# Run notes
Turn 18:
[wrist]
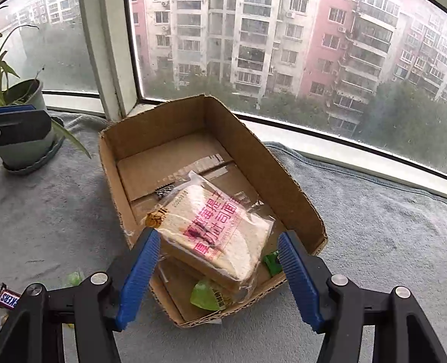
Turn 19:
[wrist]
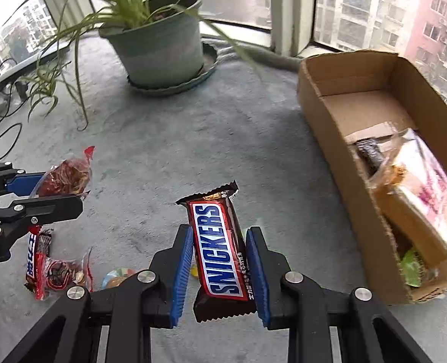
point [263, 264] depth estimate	88 mm
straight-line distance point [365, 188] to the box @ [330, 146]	66 mm
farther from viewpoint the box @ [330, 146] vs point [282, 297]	The box @ [330, 146]
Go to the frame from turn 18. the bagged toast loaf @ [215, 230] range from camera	212 mm
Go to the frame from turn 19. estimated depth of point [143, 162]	261 mm
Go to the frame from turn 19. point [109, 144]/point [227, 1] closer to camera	Point [109, 144]
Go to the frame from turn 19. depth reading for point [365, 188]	148 mm
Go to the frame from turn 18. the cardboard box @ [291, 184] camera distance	239 mm
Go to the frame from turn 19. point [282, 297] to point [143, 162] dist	229 mm
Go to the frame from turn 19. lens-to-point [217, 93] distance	307 mm
